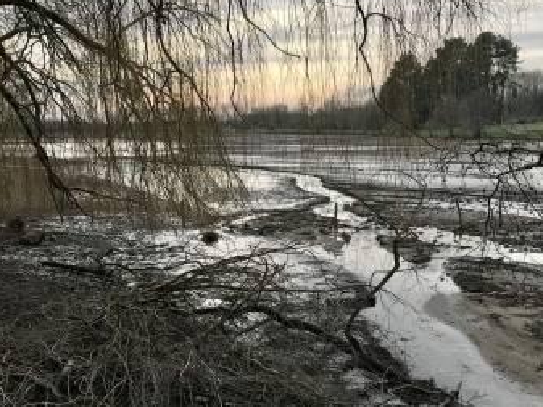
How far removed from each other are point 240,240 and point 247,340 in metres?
9.22

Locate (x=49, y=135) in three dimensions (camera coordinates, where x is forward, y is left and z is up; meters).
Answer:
(7.67, 2.12, 0.64)

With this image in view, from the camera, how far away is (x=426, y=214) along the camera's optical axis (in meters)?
23.0

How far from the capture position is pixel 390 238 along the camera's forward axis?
59.5ft

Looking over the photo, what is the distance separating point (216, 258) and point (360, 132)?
9430 millimetres

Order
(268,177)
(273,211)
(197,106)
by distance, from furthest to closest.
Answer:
(268,177) → (273,211) → (197,106)

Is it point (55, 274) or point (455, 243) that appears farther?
point (455, 243)

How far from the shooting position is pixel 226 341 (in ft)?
26.8

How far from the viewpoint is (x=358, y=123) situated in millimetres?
4605

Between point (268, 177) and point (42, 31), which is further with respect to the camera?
point (268, 177)

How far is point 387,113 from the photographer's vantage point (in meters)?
4.64

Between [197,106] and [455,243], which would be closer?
[197,106]

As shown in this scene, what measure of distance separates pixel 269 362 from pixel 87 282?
14.0ft

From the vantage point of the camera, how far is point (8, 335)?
8284mm

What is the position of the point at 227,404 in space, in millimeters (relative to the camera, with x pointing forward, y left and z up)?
(7151, 391, -1813)

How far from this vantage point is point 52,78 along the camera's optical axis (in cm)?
754

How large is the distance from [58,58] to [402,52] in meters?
3.98

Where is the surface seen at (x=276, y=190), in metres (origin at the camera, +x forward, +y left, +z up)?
(31.13, -0.19, 0.50)

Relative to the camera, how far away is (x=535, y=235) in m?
18.6

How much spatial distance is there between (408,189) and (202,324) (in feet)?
10.9

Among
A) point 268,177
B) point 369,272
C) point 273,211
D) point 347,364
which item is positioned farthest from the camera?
point 268,177

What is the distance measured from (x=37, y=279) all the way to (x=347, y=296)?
15.1 ft

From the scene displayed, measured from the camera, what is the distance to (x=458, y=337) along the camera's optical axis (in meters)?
10.7
